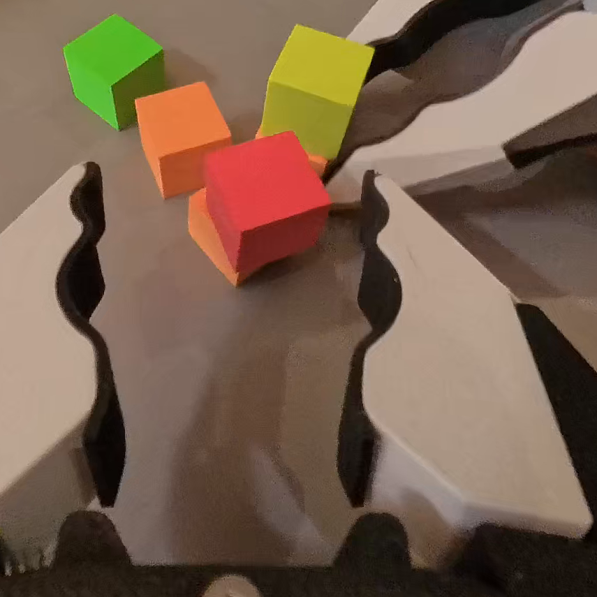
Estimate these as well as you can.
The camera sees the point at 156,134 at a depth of 0.171 metres.
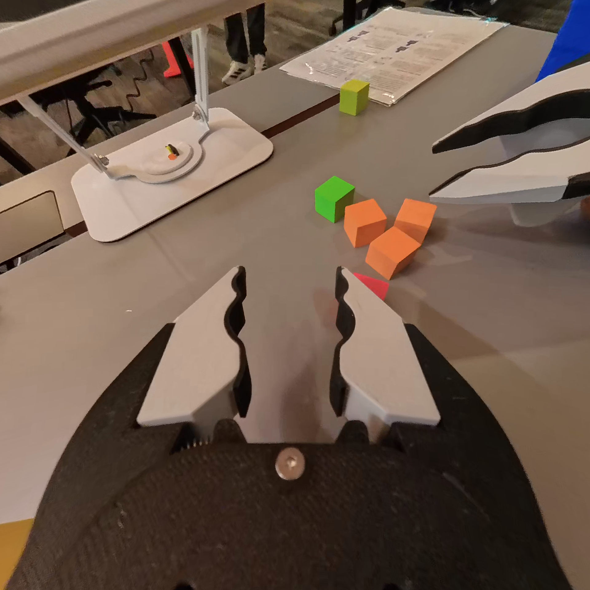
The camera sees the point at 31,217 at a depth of 0.291 metres.
